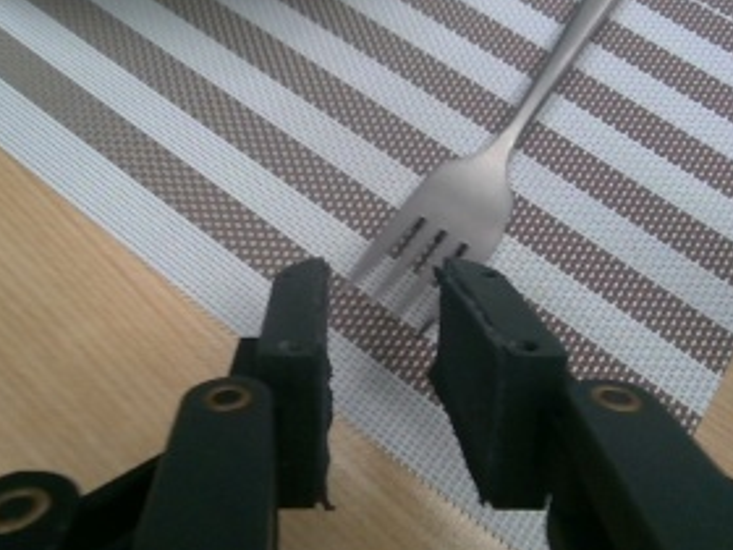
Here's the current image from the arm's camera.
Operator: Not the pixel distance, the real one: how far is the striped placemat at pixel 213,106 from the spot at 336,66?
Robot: 35 mm
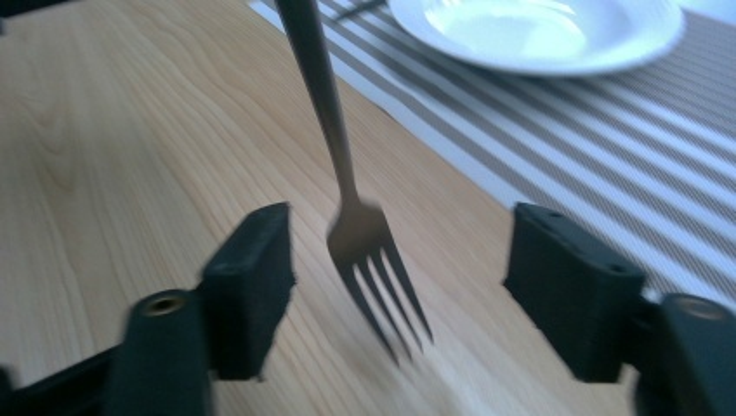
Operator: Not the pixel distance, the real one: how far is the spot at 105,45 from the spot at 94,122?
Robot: 119 mm
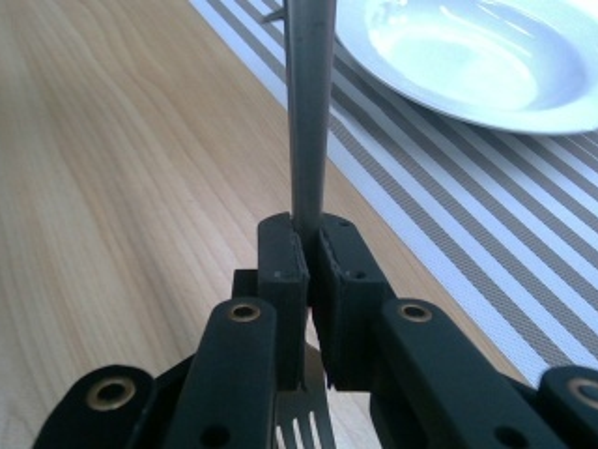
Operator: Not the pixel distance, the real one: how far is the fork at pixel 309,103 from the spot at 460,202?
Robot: 194 mm
